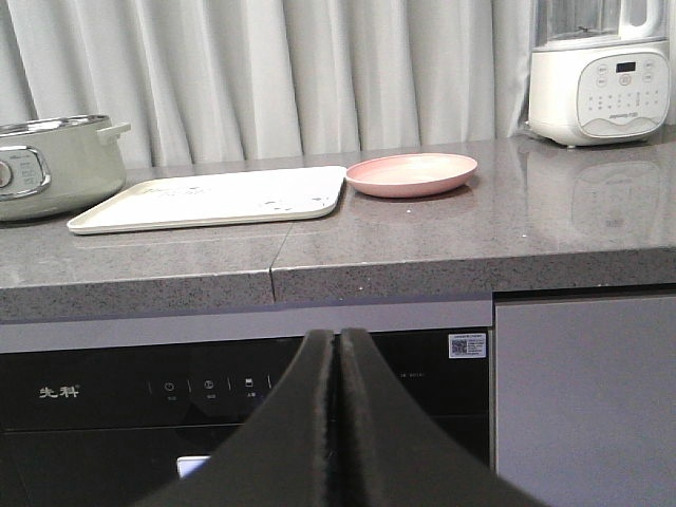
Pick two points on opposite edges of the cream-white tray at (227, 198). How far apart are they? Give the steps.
Real span ~ 37.7 cm
Edges: (91, 208), (340, 190)
Span in pixels = sqrt((340 - 91)**2 + (208 - 190)**2) = 250 px
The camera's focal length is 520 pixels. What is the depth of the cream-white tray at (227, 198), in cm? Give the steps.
Depth = focal length * real span / span in pixels = 520 * 37.7 / 250 = 78.4 cm
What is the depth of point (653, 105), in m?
0.862
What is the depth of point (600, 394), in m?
0.572
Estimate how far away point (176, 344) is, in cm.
59.7
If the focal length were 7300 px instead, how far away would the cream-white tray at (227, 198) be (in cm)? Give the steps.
Depth = focal length * real span / span in pixels = 7300 * 37.7 / 250 = 1100.8 cm
